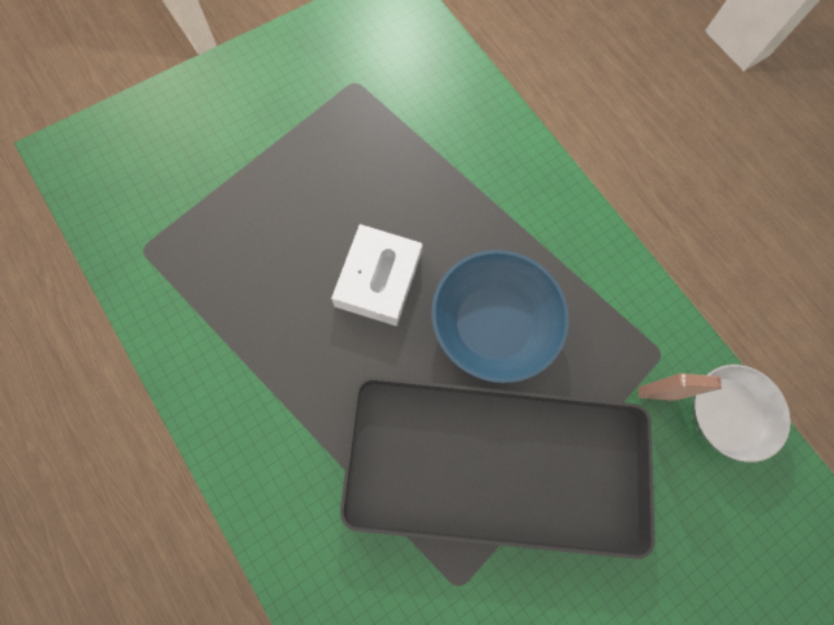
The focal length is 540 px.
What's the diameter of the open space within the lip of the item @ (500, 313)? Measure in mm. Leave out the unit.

132

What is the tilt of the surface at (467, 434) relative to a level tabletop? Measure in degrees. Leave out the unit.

0

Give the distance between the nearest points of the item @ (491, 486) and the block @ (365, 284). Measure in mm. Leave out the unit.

62

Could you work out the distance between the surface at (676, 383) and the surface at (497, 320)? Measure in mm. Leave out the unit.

183

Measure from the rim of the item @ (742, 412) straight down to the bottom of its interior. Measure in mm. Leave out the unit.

24

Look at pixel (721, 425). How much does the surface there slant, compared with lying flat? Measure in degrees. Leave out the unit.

0

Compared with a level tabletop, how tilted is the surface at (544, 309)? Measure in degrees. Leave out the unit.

48

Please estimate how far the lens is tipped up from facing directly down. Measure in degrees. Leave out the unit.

17

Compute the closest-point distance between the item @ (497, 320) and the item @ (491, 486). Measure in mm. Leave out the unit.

8

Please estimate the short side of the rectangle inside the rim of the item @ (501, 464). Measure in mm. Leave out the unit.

136

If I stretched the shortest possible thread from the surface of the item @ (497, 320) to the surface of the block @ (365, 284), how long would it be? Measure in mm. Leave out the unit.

30

